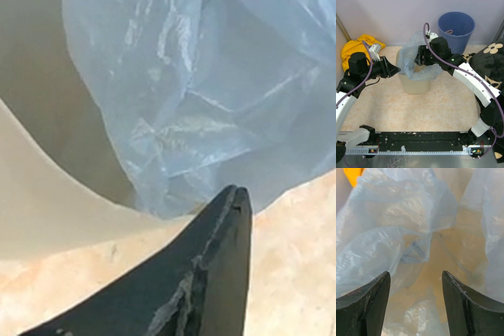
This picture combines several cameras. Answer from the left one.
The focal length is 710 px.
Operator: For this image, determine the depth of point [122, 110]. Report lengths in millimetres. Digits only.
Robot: 177
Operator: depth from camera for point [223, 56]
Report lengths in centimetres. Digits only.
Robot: 17
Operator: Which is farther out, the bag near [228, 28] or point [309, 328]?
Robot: point [309, 328]
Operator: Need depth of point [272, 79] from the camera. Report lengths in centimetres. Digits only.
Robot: 16
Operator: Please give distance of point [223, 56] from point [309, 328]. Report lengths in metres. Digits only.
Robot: 0.38
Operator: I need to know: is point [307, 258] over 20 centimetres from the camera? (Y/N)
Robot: Y
